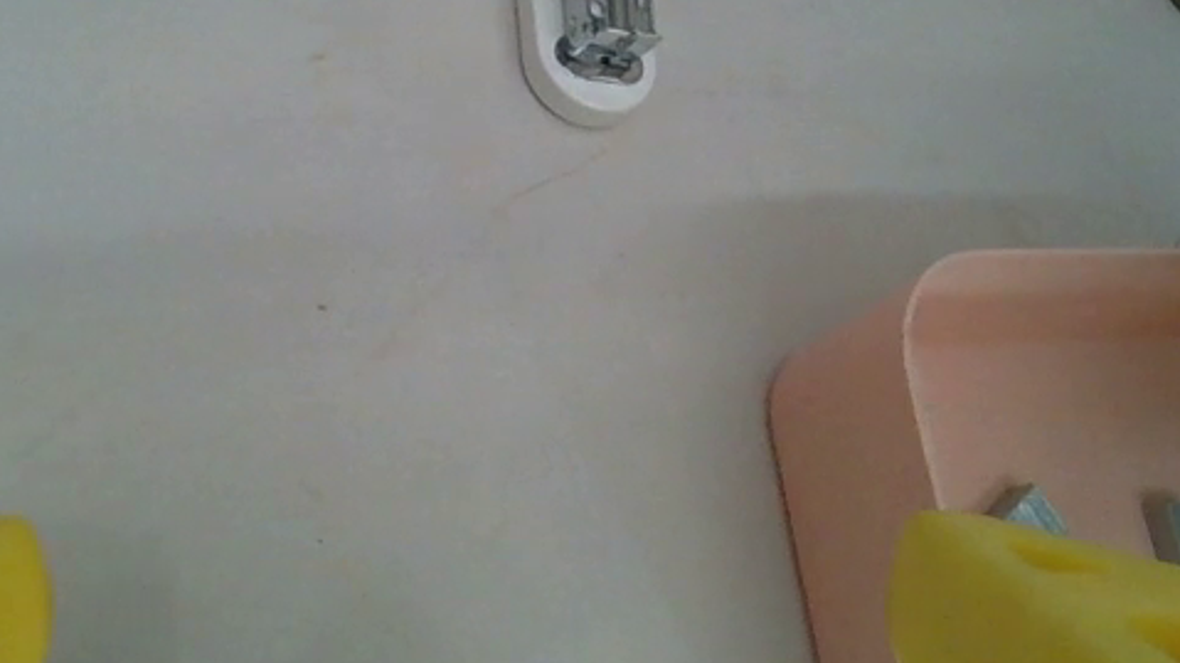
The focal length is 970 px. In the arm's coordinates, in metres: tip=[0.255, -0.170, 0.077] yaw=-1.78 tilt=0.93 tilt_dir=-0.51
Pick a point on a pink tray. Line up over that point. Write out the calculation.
Pink tray: pixel (1077, 375)
Where the gripper would land: (314, 593)
Gap right in the image: about 0.168 m
Gap up in the image: about 0.047 m
Image right, in the arm's axes = (cos(yaw), sin(yaw)) = (cos(-1.78), sin(-1.78)) = (-0.208, -0.978)
Image up, in the arm's axes = (-sin(yaw), cos(yaw)) = (0.978, -0.208)
Move = gap right * image right + gap up * image up = 0.168 * (-0.208, -0.978) + 0.047 * (0.978, -0.208) = (0.011, -0.174) m
New position = tip + move = (0.255, -0.170) + (0.011, -0.174) = (0.266, -0.344) m
Length of the move = sqrt(0.011^2 + (-0.174)^2) = 0.174 m
Already lined up (within 0.02 m)? 0.174 >= 0.02, so no
